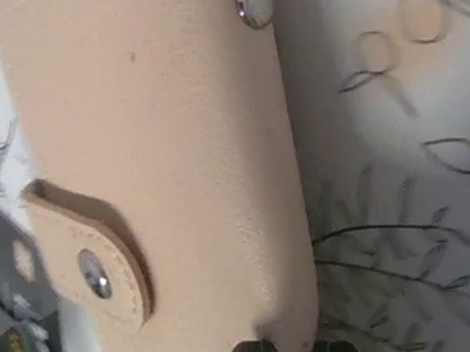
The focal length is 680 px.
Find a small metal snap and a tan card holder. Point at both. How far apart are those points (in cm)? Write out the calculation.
Small metal snap: at (89, 265), depth: about 13.1 cm
Tan card holder: at (136, 32), depth: about 9.7 cm
Offset in the image plane: about 4.3 cm
Depth offset = 13.1 - 9.7 = 3.4 cm
Total distance = sqrt(offset in the image plane^2 + depth offset^2) = sqrt(4.3^2 + 3.4^2) = 5.5 cm
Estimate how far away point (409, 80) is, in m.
0.086
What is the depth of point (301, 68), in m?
0.097
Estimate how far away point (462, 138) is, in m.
0.083
